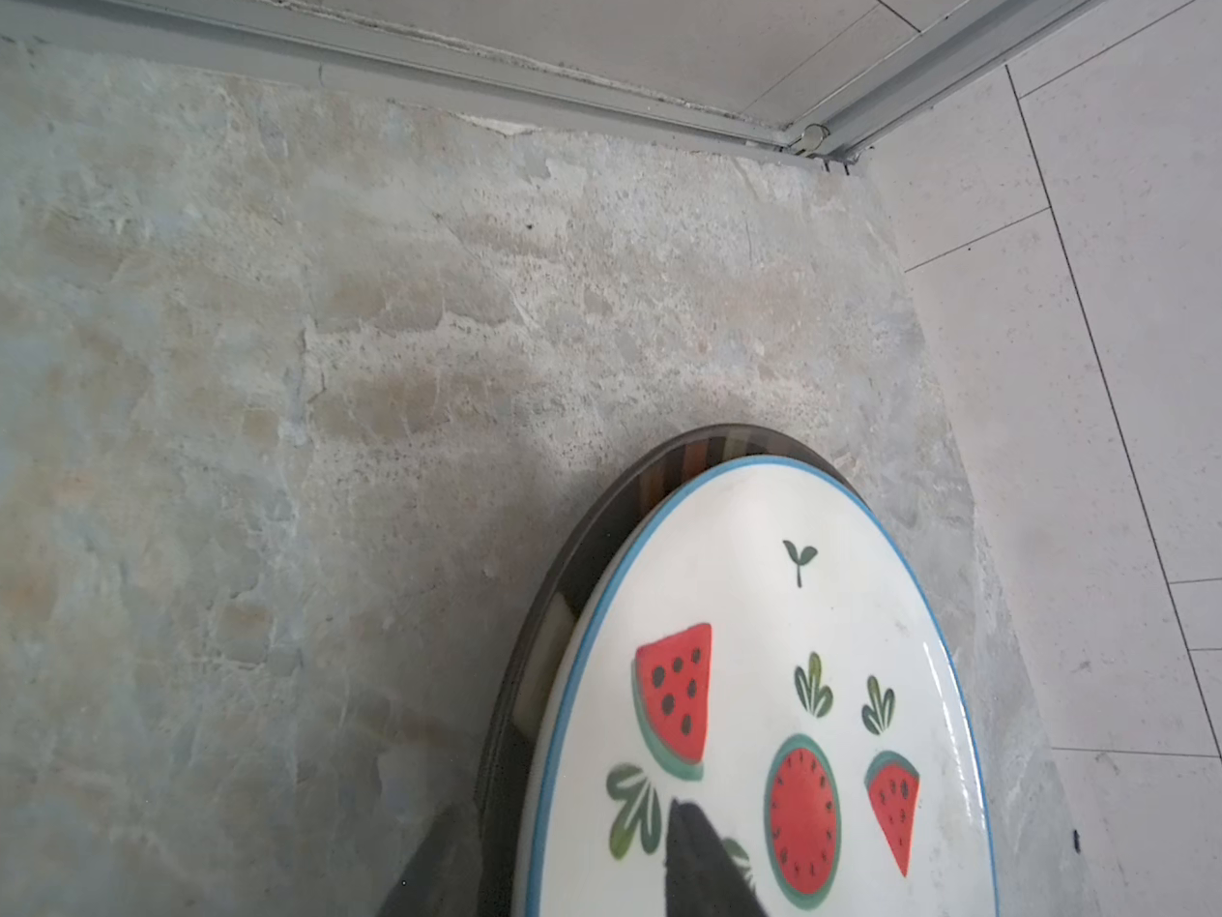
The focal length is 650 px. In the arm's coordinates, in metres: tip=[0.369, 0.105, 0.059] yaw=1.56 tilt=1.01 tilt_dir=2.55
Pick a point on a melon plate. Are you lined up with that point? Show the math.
Melon plate: pixel (760, 703)
Where the gripper would land if lowered vertically: (397, 805)
Gap right in the picture ≈ 0.099 m
Gap up in the picture ≈ 0.016 m
Picture right, in the arm's axes = (cos(yaw), sin(yaw)) = (cos(1.56), sin(1.56)) = (0.011, 1.000)
Picture up, in the arm's axes = (-sin(yaw), cos(yaw)) = (-1.000, 0.011)
Move = gap right · picture right + gap up · picture up = 0.099 · (0.011, 1.000) + 0.016 · (-1.000, 0.011) = (-0.015, 0.099) m
New position = tip + move = (0.369, 0.105) + (-0.015, 0.099) = (0.354, 0.204) m
Distance to move = √((-0.015)² + 0.099²) = 0.100 m
Lined up (within 0.02 m)? 0.100 ≥ 0.02, so no
